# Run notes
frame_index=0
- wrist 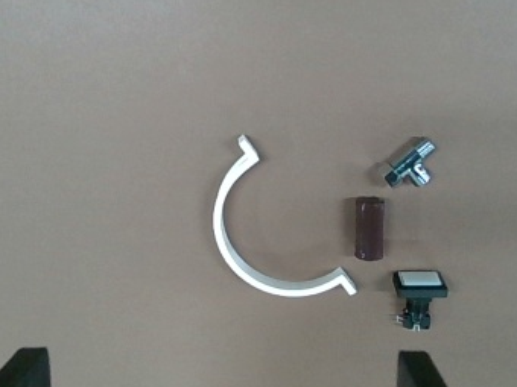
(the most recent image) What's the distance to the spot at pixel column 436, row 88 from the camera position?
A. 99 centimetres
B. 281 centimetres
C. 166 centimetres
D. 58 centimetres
D
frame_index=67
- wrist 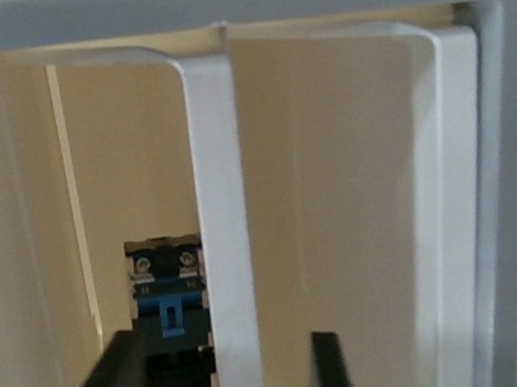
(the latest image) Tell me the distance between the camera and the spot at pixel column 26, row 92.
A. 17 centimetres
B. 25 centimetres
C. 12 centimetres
B
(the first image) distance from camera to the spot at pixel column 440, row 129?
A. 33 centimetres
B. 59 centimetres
B
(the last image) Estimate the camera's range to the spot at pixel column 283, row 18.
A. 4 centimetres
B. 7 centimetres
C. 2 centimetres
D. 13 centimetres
D
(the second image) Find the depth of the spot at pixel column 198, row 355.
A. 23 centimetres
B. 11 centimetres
A
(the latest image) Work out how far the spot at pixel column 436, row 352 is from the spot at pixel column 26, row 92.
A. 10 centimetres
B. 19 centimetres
B
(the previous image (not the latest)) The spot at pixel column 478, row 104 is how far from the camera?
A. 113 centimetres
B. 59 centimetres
B
